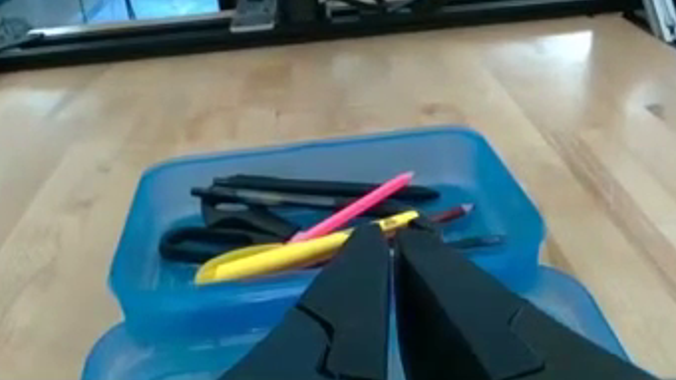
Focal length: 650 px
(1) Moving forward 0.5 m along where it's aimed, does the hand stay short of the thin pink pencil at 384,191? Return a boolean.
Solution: false
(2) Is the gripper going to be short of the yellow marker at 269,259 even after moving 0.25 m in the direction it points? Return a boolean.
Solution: false
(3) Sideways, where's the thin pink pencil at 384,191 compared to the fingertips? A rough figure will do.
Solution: right by 0.03 m
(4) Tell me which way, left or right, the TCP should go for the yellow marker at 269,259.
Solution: left
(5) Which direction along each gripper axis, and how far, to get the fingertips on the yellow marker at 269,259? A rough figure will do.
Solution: left by 0.04 m; down by 0.12 m; forward by 0.20 m
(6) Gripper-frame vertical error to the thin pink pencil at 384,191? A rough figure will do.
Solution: down by 0.12 m
